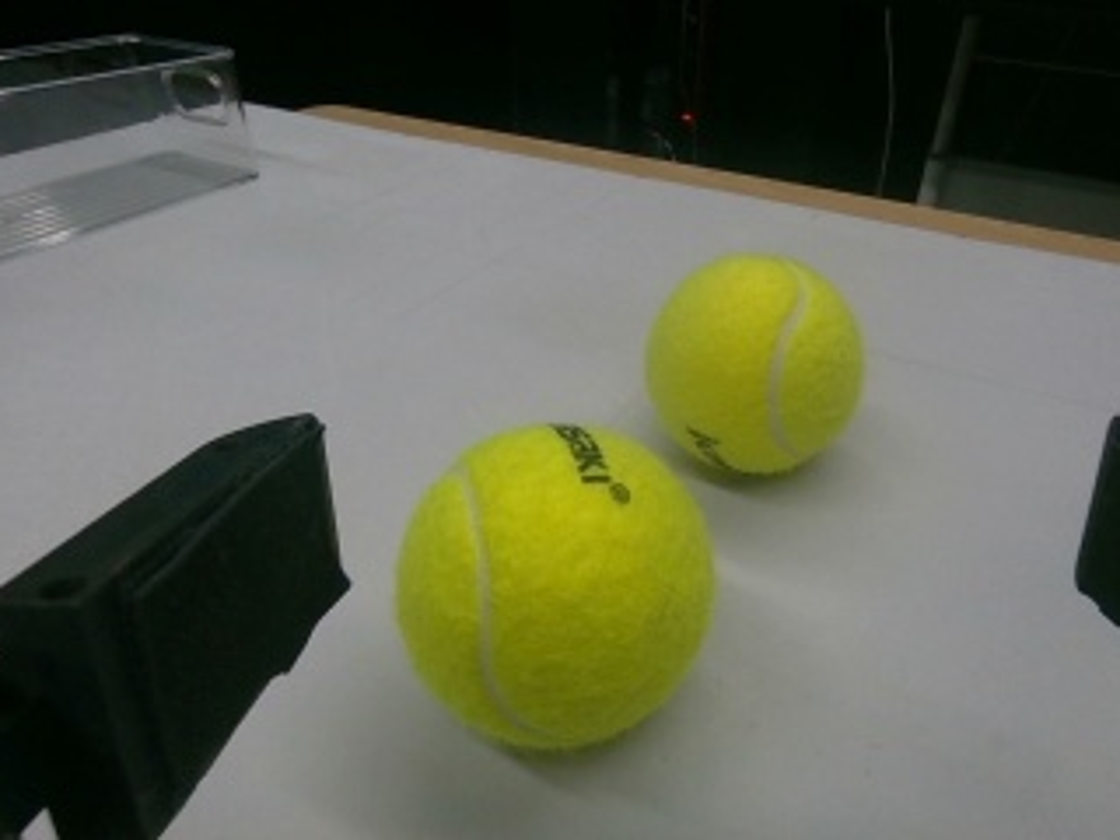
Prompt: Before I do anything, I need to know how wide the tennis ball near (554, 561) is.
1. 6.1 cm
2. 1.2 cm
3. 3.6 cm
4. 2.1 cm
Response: 1

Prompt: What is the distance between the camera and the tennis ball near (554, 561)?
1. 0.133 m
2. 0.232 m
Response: 1

